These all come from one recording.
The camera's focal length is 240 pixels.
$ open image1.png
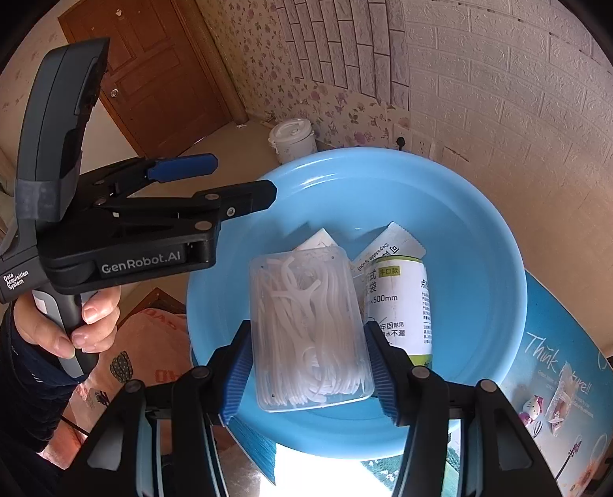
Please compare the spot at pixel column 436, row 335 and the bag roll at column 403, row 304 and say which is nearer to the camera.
The spot at pixel column 436, row 335 and the bag roll at column 403, row 304 differ in depth, and the closer of them is the bag roll at column 403, row 304.
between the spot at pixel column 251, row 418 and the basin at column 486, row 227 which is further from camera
Of the spot at pixel column 251, row 418 and the basin at column 486, row 227, the camera is farther from the basin at column 486, row 227.
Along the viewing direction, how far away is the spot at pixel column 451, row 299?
The range from the camera to the spot at pixel column 451, row 299 is 0.198 meters.
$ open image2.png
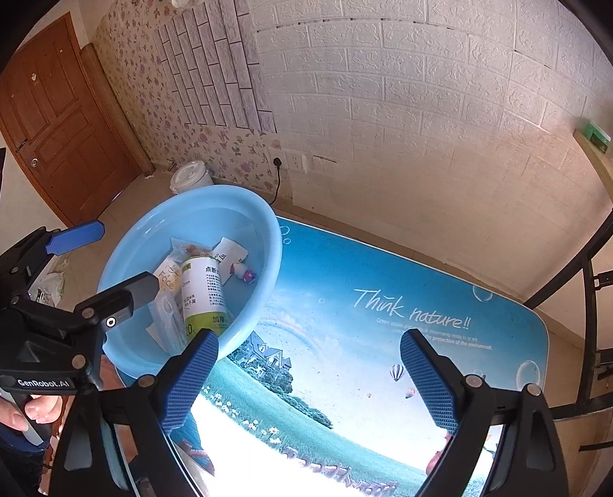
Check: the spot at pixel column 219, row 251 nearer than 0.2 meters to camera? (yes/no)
No
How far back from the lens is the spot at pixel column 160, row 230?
The range from the camera to the spot at pixel column 160, row 230 is 0.316 meters.
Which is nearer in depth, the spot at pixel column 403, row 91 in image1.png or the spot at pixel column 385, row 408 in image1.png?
The spot at pixel column 403, row 91 in image1.png and the spot at pixel column 385, row 408 in image1.png differ in depth, and the closer of them is the spot at pixel column 385, row 408 in image1.png.
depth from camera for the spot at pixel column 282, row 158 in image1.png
The spot at pixel column 282, row 158 in image1.png has a depth from the camera of 1.251 meters.
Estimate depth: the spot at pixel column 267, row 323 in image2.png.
As far as I can tell, the spot at pixel column 267, row 323 in image2.png is 0.283 meters from the camera.
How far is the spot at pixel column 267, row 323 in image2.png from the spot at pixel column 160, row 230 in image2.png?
The real-world distance between the spot at pixel column 267, row 323 in image2.png and the spot at pixel column 160, row 230 in image2.png is approximately 0.214 meters.
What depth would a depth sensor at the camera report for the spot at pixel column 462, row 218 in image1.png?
The camera sees the spot at pixel column 462, row 218 in image1.png at a depth of 0.183 meters.
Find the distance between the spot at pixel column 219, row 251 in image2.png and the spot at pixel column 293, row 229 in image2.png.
The estimated distance from the spot at pixel column 293, row 229 in image2.png to the spot at pixel column 219, row 251 in image2.png is 0.118 meters.
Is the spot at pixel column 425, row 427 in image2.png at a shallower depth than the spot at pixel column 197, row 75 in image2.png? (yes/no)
Yes
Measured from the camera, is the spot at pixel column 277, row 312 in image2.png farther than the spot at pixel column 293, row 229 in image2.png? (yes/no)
No
